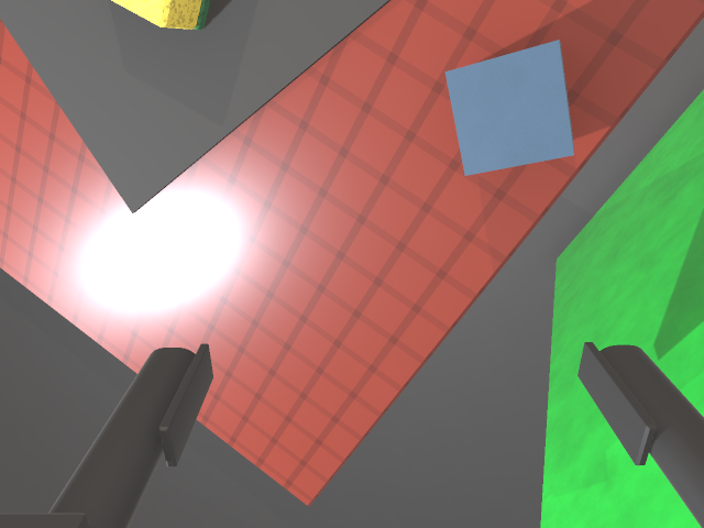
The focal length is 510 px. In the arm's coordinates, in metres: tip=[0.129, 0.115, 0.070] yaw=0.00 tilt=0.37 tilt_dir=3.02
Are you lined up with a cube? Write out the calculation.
Cube: pixel (512, 109)
Where the gripper would land: (486, 199)
Offset right in the image ≈ 0.012 m
Offset up in the image ≈ 0.047 m
Image right, in the arm's axes = (cos(yaw), sin(yaw)) = (cos(0.00), sin(0.00)) = (1.000, 0.000)
Image up, in the arm's axes = (-sin(yaw), cos(yaw)) = (0.000, 1.000)
Move = offset right · image right + offset up · image up = 0.012 · (1.000, 0.000) + 0.047 · (0.000, 1.000) = (0.012, 0.047) m
New position = tip + move = (0.129, 0.115) + (0.012, 0.047) = (0.141, 0.162) m
Distance to move = √(0.012² + 0.047²) = 0.049 m
Lined up (within 0.02 m)? 0.049 ≥ 0.02, so no
